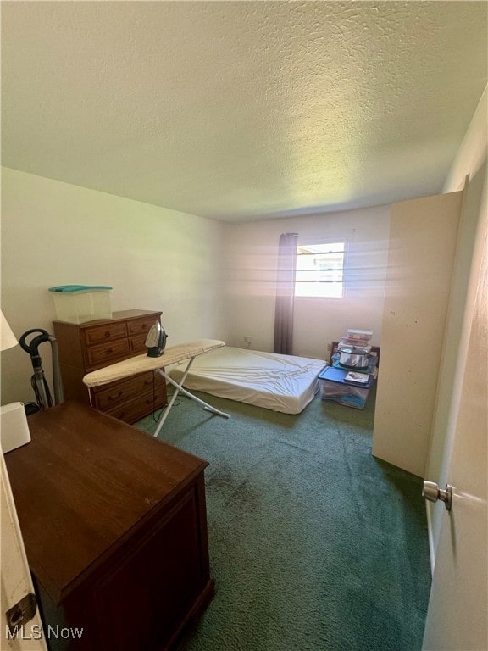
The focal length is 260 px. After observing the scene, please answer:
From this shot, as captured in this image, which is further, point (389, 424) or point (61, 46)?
point (389, 424)

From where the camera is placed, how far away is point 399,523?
1598 mm

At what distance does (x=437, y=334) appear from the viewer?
176cm

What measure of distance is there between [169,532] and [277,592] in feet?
2.36

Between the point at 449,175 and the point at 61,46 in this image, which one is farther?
the point at 449,175

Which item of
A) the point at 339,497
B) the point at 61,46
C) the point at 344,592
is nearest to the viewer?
the point at 61,46

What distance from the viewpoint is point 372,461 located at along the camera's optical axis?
2113mm

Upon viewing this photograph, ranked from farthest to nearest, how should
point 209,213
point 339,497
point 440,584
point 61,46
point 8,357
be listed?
point 209,213, point 8,357, point 339,497, point 61,46, point 440,584

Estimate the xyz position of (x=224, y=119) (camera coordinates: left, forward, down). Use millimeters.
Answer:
(105, 1442, -1140)

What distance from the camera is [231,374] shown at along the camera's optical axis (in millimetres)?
3375

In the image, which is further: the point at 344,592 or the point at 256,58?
the point at 344,592

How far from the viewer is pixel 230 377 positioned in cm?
327

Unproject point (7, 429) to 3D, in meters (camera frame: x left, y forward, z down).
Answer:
(1.09, 1.20, 0.48)

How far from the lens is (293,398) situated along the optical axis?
2746 mm

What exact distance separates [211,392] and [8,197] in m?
2.66

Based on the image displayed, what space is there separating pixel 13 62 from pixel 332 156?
1.84 metres

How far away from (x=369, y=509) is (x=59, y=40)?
278cm

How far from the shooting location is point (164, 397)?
119 inches

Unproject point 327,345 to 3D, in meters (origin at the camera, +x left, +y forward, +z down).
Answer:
(-1.33, 4.18, 0.32)

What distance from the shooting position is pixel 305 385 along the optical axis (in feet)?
9.86

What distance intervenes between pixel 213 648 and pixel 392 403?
1743 mm

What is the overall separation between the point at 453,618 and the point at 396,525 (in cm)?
123

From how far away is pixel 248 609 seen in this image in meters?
1.20
